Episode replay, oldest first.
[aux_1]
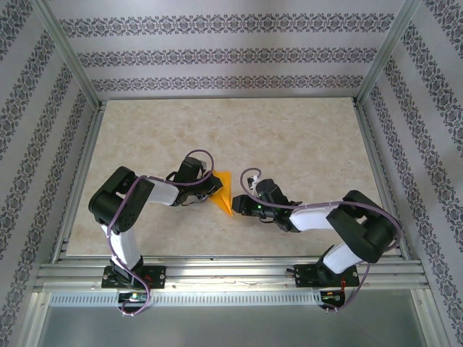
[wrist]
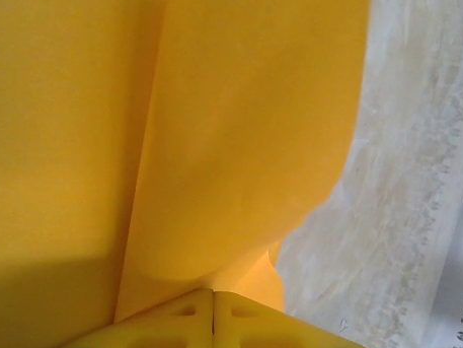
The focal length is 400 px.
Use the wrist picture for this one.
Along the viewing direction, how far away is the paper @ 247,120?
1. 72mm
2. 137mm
1
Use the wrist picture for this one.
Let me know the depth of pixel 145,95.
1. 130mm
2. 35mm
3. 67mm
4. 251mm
3
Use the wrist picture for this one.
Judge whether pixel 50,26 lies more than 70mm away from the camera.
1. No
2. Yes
1
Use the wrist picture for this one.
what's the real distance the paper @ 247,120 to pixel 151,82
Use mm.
18mm
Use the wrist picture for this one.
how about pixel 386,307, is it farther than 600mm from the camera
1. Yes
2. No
2
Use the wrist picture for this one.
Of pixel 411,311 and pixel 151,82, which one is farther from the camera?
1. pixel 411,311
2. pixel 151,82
1
